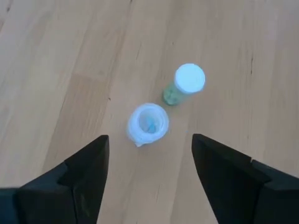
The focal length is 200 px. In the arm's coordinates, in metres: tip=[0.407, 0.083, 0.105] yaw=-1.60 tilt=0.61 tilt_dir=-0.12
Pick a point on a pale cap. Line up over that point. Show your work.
Pale cap: pixel (184, 85)
Where the gripper would land: (138, 153)
Offset right in the picture ≈ 0.034 m
Offset up in the picture ≈ 0.055 m
Picture right, in the arm's axes = (cos(yaw), sin(yaw)) = (cos(-1.60), sin(-1.60)) = (-0.029, -1.000)
Picture up, in the arm's axes = (-sin(yaw), cos(yaw)) = (1.000, -0.029)
Move = offset right × picture right + offset up × picture up = 0.034 × (-0.029, -1.000) + 0.055 × (1.000, -0.029) = (0.054, -0.036) m
New position = tip + move = (0.407, 0.083) + (0.054, -0.036) = (0.461, 0.047) m
Distance to move = √(0.054² + (-0.036)²) = 0.065 m
Lined up to begin with (within 0.02 m)? 0.065 ≥ 0.02, so no
